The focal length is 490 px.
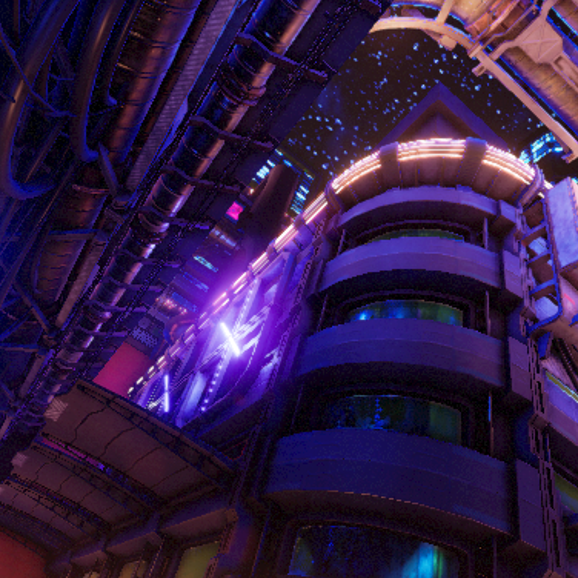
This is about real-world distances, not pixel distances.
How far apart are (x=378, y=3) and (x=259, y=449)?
8.88m

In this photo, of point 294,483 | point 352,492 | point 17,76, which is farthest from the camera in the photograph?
point 294,483

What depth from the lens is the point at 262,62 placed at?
9.85m

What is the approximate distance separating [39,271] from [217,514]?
675cm

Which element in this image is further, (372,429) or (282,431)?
(282,431)

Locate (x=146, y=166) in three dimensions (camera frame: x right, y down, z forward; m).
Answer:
(-2.22, -1.83, 7.57)

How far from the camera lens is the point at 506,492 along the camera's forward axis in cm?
864

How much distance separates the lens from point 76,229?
870 centimetres

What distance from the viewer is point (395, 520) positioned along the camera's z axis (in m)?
8.47

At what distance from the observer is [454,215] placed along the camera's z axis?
48.2 feet

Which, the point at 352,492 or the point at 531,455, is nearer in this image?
the point at 352,492

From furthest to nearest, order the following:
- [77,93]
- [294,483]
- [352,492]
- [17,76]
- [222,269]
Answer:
1. [222,269]
2. [294,483]
3. [352,492]
4. [77,93]
5. [17,76]

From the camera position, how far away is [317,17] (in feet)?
33.0

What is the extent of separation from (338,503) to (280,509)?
4.50ft

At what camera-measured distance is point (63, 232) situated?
28.6 feet

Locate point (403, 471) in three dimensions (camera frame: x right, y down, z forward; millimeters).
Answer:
(1968, 3242, 8621)

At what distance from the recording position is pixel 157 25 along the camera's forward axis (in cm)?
645

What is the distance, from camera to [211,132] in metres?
10.9

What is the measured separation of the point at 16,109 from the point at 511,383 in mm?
9704

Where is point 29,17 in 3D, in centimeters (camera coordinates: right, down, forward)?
(-320, -328, 608)

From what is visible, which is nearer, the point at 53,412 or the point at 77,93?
the point at 77,93

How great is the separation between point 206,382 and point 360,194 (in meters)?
8.61

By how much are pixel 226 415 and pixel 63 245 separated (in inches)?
272
